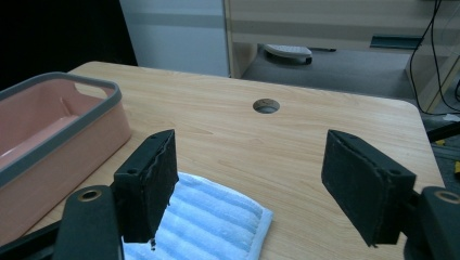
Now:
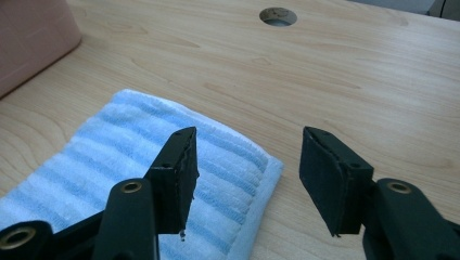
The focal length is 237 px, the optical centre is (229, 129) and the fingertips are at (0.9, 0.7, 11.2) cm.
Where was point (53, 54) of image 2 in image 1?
[115, 147]
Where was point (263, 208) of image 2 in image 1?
[261, 241]
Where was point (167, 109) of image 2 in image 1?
[197, 182]
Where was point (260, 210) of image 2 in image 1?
[260, 243]
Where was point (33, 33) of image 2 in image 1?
[106, 136]
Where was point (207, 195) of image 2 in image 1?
[226, 235]
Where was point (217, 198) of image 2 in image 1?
[232, 237]
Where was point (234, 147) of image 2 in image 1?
[241, 204]
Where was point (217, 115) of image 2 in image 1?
[228, 182]
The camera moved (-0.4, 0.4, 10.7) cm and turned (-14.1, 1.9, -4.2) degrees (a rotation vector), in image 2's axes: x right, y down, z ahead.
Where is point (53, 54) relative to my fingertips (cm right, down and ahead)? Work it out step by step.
Match in image 1: (115, 147)
Lens distortion: small
With the camera's turn undone = (115, 147) rotated by (14.1, -1.9, 4.2) degrees = (104, 79)
Disparity in x = 104 − 53 = 51 px
Pixels from centre = 104 − 229 = -125 px
Depth = (focal length × move right − pixels from centre × move ahead) ÷ disparity = (237 × (-0.4) − (-125) × 10.7) ÷ 51 = (-94.8 − (-1337.5)) ÷ 51 = 1242.7 ÷ 51 = 24.4 cm
Right of the camera ≈ -18.3 cm
Down from the camera ≈ -7.9 cm
Offset = (right, down, depth) − fingertips = (-18.3, -7.9, 24.4) − (0.9, 0.7, 11.2) = (-19.2, -8.6, 13.2) cm
Between the fingers? no
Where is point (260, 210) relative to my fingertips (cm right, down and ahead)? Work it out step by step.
Match in image 1: (260, 243)
Lens distortion: small
With the camera's turn undone = (260, 243) rotated by (14.1, -1.9, 4.2) degrees = (244, 179)
Disparity in y = 179 − 210 = -31 px
Pixels from centre = 179 − 129 = 50 px
Depth = (focal length × move down − pixels from centre × move ahead) ÷ disparity = (237 × 0.4 − 50 × 10.7) ÷ (-31) = (94.8 − 535) ÷ (-31) = -440.2 ÷ (-31) = 14.2 cm
Right of the camera = (x − centre x) × depth ÷ focal length = (260 − 229) × 14.2 ÷ 237 = 1.9 cm
Down from the camera = (y − centre y) × depth ÷ focal length = (210 − 129) × 14.2 ÷ 237 = 4.9 cm
Offset = (right, down, depth) − fingertips = (1.9, 4.9, 14.2) − (0.9, 0.7, 11.2) = (1.0, 4.2, 3.0) cm
Between the fingers? no
